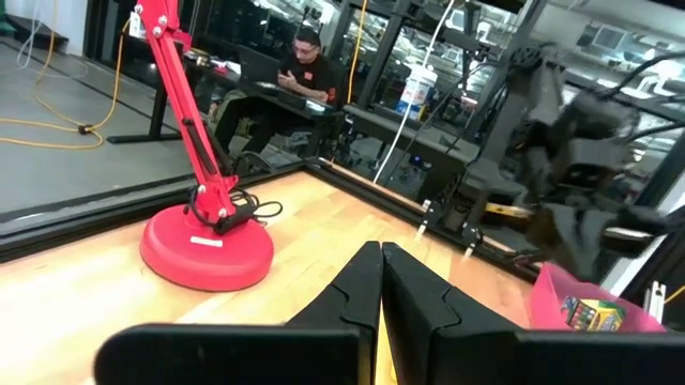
From the camera's point of view, which is nearer: pixel column 252, row 107 or pixel column 462, row 180?
Answer: Pixel column 462, row 180
Could you estimate how far pixel column 131, row 164 is from the camera? (in m)
Answer: 2.43 metres
Taking depth into account, what's the distance between pixel column 75, row 158 and pixel column 97, row 196? (in m)
Answer: 0.50 metres
